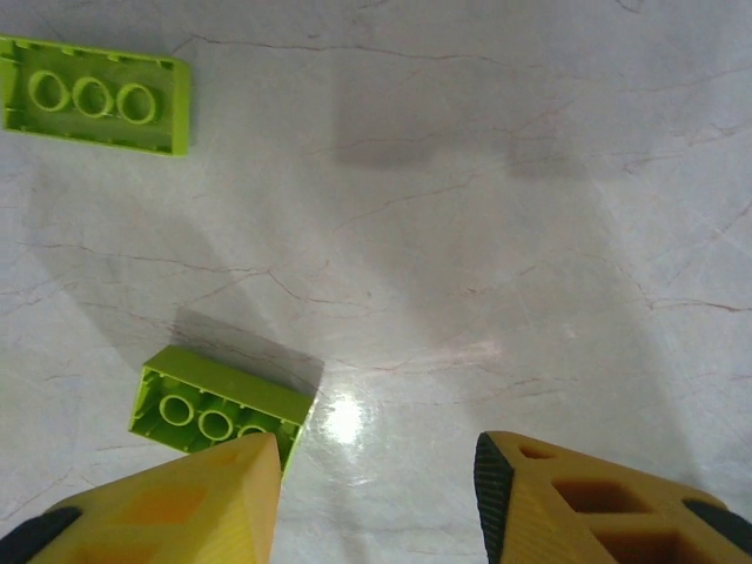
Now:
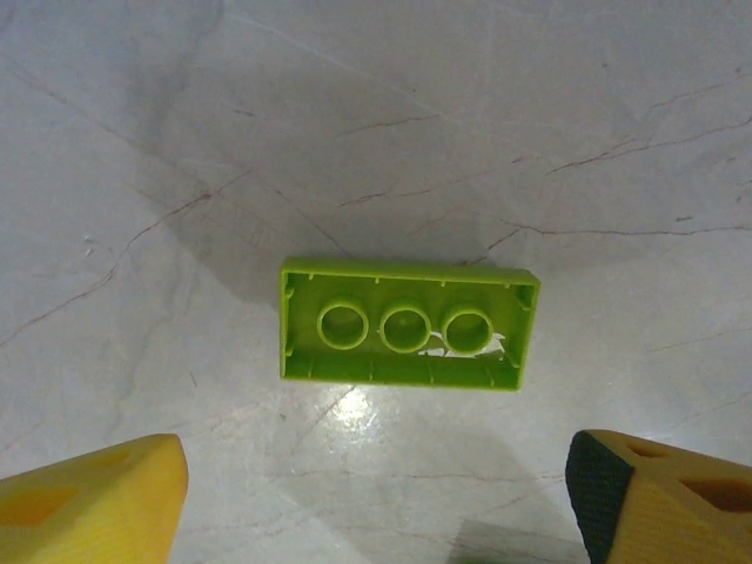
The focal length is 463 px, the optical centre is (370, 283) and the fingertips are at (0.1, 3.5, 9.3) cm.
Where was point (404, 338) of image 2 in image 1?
[93, 106]
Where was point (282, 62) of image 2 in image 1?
out of view
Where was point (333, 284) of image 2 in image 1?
[39, 56]
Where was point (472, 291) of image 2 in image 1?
[138, 70]
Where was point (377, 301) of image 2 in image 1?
[70, 72]
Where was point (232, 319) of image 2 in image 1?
out of view
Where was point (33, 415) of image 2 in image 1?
out of view
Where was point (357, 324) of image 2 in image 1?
[59, 91]
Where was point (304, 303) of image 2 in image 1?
[21, 71]
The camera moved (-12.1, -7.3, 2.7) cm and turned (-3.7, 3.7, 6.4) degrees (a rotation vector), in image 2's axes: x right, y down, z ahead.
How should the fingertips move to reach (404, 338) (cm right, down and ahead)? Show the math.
In image 1: (93, 106)
Lens distortion: small
With the camera's turn undone = (93, 106) rotated by (3.7, -3.7, -6.4) degrees = (21, 98)
Shift in x = 21 − 404 = -383 px
Pixels from centre = 21 − 370 = -349 px
Depth = (focal length × move right − pixels from centre × move ahead) / shift = (463 × (-12.1) − (-349) × 2.7) / (-383) = (-5602.3 − (-942.3)) / (-383) = -4660 / (-383) = 12.2 cm
Right of the camera = (x − centre x) × depth / focal length = (404 − 370) × 12.2 / 463 = 0.9 cm
Down from the camera = (y − centre y) × depth / focal length = (338 − 283) × 12.2 / 463 = 1.4 cm
Offset = (right, down, depth) − fingertips = (0.9, 1.4, 12.2) − (0.1, 3.5, 9.3) = (0.8, -2.1, 2.9) cm
Between the fingers? no
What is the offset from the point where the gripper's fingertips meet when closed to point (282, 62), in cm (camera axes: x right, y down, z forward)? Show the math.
In image 1: out of view, so can't triangulate
Depth ≈ 10.9 cm
Right of the camera = (x − centre x) × depth / focal length = (282 − 370) × 10.9 / 463 = -2.1 cm
Down from the camera = (y − centre y) × depth / focal length = (62 − 283) × 10.9 / 463 = -5.2 cm
Offset = (right, down, depth) − fingertips = (-2.1, -5.2, 10.9) − (0.1, 3.5, 9.3) = (-2.2, -8.7, 1.6) cm
Between the fingers? no
